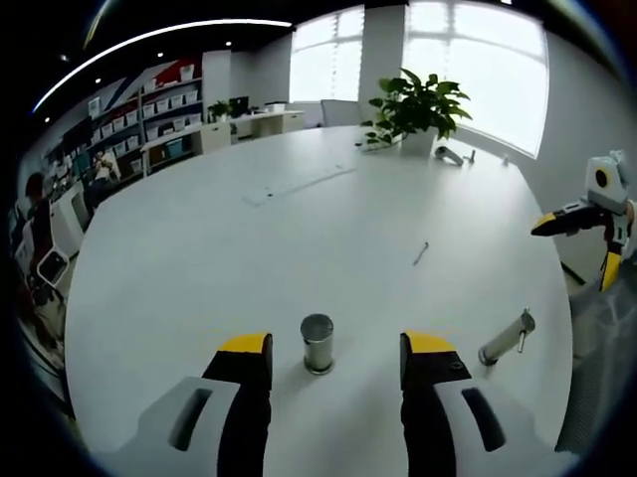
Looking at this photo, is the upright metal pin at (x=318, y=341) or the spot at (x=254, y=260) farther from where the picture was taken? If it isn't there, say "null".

The spot at (x=254, y=260).

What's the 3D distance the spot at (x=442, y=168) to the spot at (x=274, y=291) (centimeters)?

67.8 cm.

